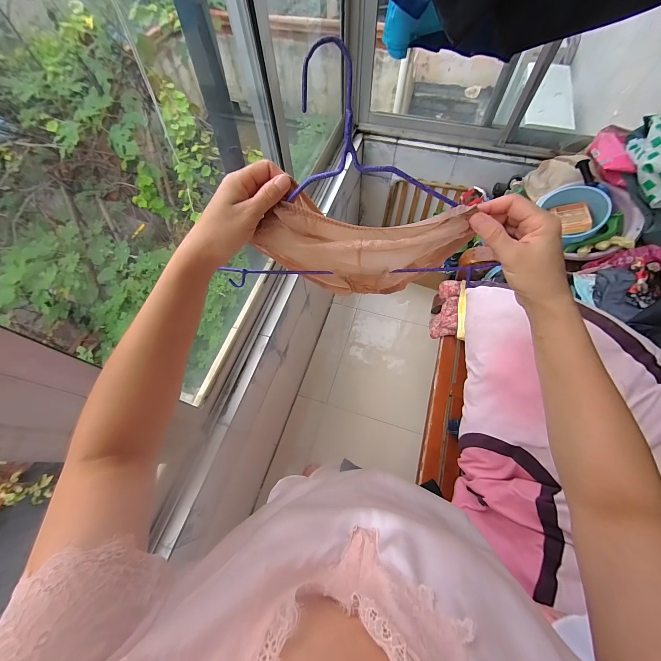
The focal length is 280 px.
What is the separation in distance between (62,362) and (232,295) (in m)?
1.739

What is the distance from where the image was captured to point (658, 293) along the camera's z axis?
881 mm

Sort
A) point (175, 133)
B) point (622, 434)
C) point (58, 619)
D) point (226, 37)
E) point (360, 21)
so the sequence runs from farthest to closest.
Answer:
point (175, 133)
point (360, 21)
point (226, 37)
point (622, 434)
point (58, 619)

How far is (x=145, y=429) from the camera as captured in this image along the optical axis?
28.0 cm

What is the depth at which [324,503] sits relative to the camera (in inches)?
13.18

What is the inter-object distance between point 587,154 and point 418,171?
0.664 meters

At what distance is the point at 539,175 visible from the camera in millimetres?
1202

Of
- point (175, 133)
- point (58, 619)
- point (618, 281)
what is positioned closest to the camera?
point (58, 619)

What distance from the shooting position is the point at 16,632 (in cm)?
15.5

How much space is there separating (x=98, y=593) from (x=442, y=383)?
3.857ft

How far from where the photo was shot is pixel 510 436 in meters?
0.753

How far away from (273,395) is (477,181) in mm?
1409

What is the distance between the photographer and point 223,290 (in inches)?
80.27

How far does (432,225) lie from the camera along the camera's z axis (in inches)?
12.32

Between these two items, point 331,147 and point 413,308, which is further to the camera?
point 413,308

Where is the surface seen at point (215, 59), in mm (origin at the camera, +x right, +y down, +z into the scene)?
(-322, -759, 777)

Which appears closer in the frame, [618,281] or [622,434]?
[622,434]

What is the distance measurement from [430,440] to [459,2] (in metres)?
1.140

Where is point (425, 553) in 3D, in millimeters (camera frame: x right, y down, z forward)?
(79, 184, 229)

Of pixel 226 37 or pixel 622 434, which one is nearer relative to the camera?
pixel 622 434

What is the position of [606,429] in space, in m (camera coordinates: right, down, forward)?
(0.266, 0.096, 0.268)

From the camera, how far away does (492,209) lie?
297 millimetres

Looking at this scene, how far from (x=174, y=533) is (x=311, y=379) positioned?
90.2 cm
